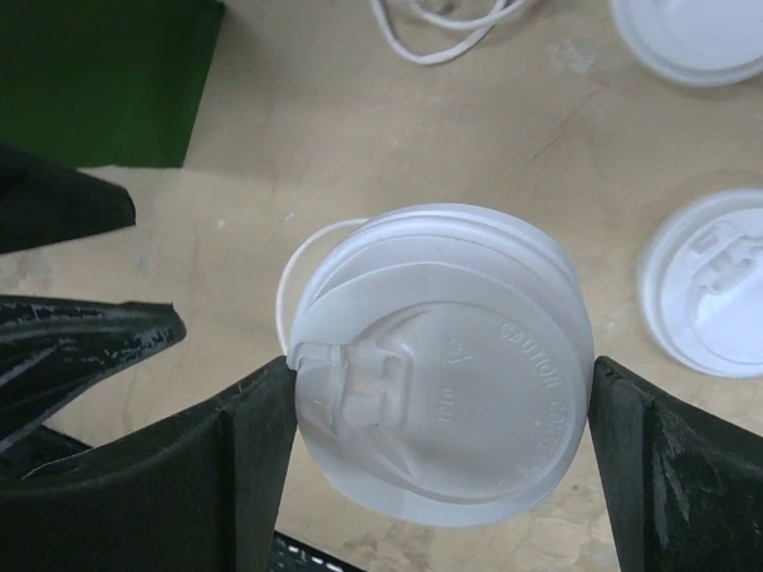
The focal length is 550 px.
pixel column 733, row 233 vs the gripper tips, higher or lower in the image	higher
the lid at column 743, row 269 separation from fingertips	167 millimeters
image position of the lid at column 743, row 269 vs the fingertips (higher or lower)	higher
